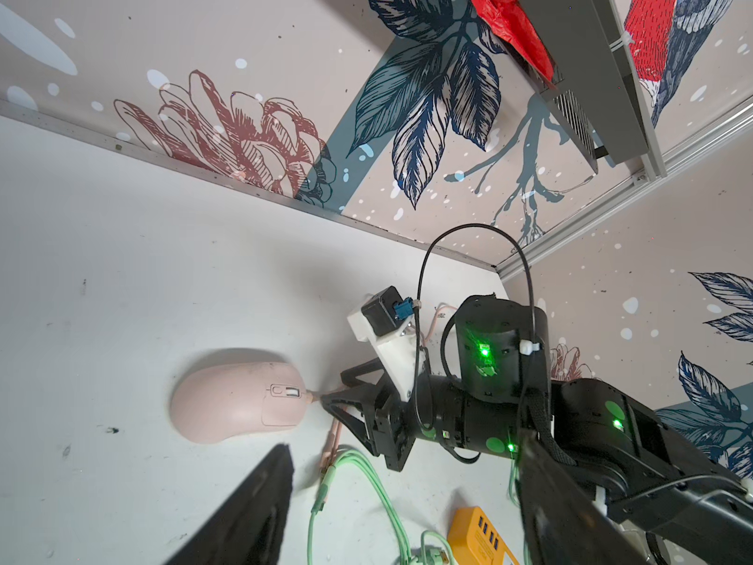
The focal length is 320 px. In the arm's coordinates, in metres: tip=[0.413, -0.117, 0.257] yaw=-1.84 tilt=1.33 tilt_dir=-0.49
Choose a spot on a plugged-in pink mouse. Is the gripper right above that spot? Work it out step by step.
Plugged-in pink mouse: pixel (240, 399)
Where the gripper would land: (176, 544)
Offset right in the picture: about 0.006 m
Offset up in the picture: about 0.098 m
Picture right, in the arm's axes = (cos(yaw), sin(yaw)) = (cos(-1.84), sin(-1.84)) = (-0.266, -0.964)
Picture up, in the arm's axes = (-sin(yaw), cos(yaw)) = (0.964, -0.266)
Move = offset right * picture right + offset up * picture up = 0.006 * (-0.266, -0.964) + 0.098 * (0.964, -0.266) = (0.093, -0.032) m
Goal = tip + move = (0.413, -0.117) + (0.093, -0.032) = (0.506, -0.149) m
Length of the move = sqrt(0.093^2 + (-0.032)^2) = 0.098 m
Lined up (within 0.02 m)? 0.098 >= 0.02, so no
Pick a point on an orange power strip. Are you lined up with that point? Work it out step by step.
Orange power strip: pixel (478, 548)
Where the gripper would land: (176, 544)
Offset right in the picture: about 0.304 m
Offset up in the picture: about 0.018 m
Picture right, in the arm's axes = (cos(yaw), sin(yaw)) = (cos(-1.84), sin(-1.84)) = (-0.266, -0.964)
Picture up, in the arm's axes = (-sin(yaw), cos(yaw)) = (0.964, -0.266)
Move = offset right * picture right + offset up * picture up = 0.304 * (-0.266, -0.964) + 0.018 * (0.964, -0.266) = (-0.064, -0.298) m
Goal = tip + move = (0.413, -0.117) + (-0.064, -0.298) = (0.349, -0.415) m
Length of the move = sqrt((-0.064)^2 + (-0.298)^2) = 0.305 m
Lined up (within 0.02 m)? 0.305 >= 0.02, so no
